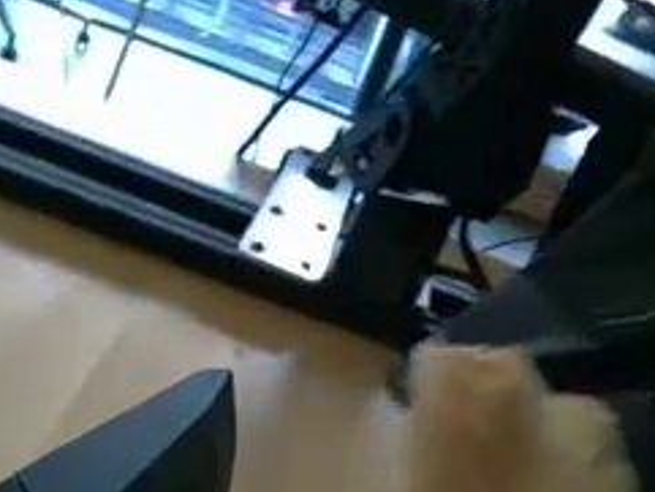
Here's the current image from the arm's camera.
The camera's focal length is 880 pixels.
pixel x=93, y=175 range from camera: 0.555 m
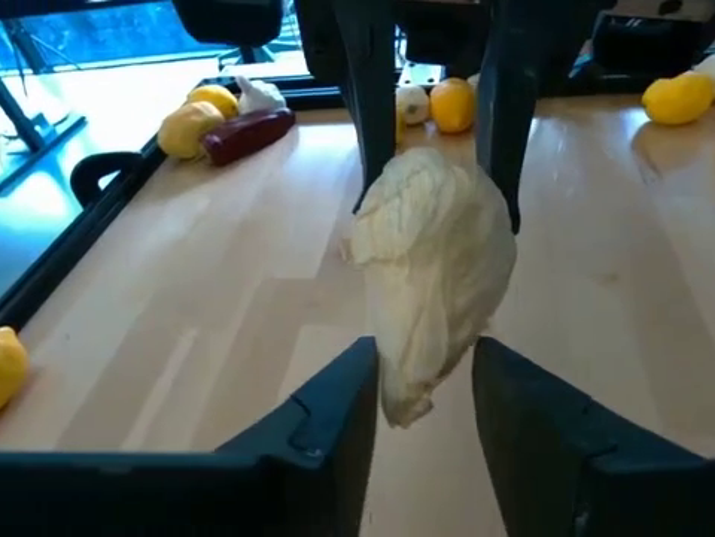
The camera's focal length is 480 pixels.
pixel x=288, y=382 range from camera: 0.330 m
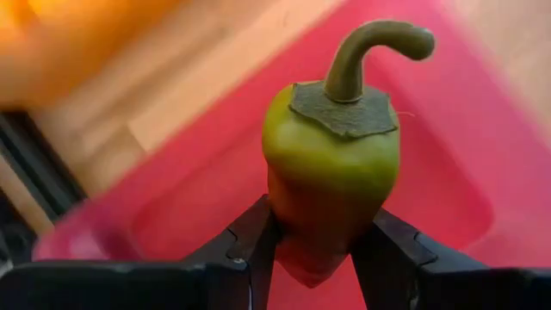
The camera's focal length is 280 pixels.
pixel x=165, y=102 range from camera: 0.214 m
